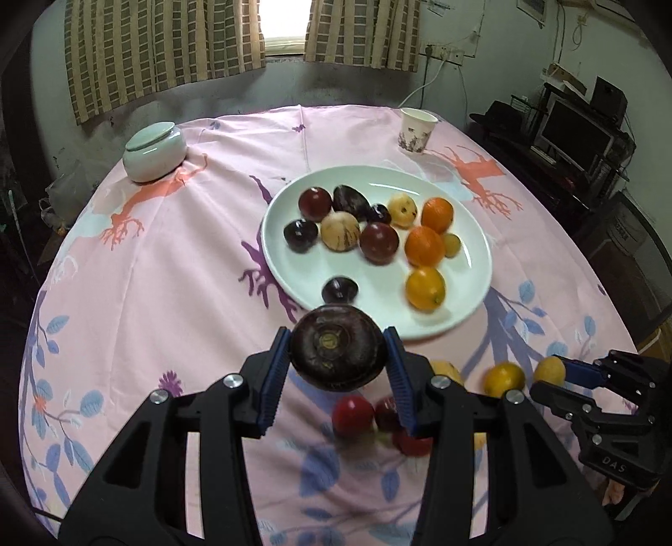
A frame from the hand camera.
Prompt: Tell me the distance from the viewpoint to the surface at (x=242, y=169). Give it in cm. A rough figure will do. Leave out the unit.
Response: 38

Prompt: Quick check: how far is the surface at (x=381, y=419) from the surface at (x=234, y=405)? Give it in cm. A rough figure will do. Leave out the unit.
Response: 14

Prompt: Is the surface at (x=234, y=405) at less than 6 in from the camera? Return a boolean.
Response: True

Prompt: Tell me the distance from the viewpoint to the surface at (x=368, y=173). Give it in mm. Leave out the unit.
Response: 347

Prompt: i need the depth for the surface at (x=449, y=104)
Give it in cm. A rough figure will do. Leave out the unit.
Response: 104

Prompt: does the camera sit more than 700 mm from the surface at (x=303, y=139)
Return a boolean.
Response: False

